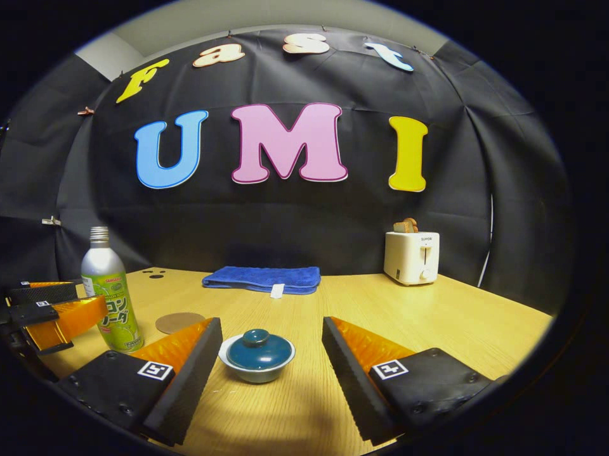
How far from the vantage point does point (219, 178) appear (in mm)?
621

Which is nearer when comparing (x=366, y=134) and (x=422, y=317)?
(x=422, y=317)

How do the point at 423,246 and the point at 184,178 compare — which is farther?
the point at 184,178

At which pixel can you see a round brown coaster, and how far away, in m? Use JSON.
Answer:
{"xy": [179, 322], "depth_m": 0.280}

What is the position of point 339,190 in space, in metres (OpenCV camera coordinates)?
(0.120, -0.139, 0.660)

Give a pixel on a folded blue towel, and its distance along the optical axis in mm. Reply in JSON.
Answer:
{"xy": [263, 278], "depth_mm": 588}

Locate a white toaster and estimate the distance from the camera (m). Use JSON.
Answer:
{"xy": [410, 256], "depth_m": 0.526}

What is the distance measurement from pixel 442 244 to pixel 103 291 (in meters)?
0.956

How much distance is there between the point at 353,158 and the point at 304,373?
2.162 ft

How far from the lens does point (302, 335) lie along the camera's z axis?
29.1 cm

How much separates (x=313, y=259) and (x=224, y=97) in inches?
29.79

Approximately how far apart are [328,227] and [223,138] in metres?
0.502

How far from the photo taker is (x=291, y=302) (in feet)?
1.505

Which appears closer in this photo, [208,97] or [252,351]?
[252,351]

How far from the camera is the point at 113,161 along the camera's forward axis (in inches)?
21.38

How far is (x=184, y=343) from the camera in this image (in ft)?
0.289

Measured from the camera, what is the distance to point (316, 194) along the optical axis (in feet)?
2.161

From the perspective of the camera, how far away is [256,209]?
65.8 centimetres

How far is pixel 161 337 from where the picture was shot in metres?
0.215

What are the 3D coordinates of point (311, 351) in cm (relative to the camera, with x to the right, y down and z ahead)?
(1.8, 19.8, 24.0)

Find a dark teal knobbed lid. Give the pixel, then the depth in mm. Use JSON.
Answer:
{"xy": [255, 356], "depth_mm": 151}
